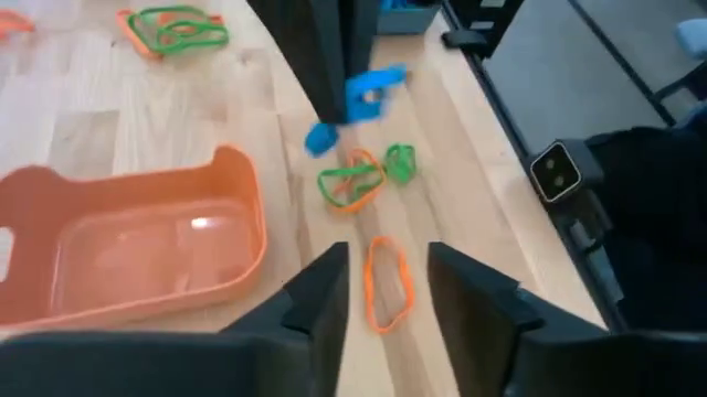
How much does the wrist need to advance for the fingertips to be even with the orange basket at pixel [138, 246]?
A: 8.2cm B: 13.6cm
=> B
Find the left/right offset of the orange basket relative to the tips of the gripper.
A: 17.0cm left B: 17.0cm right
=> A
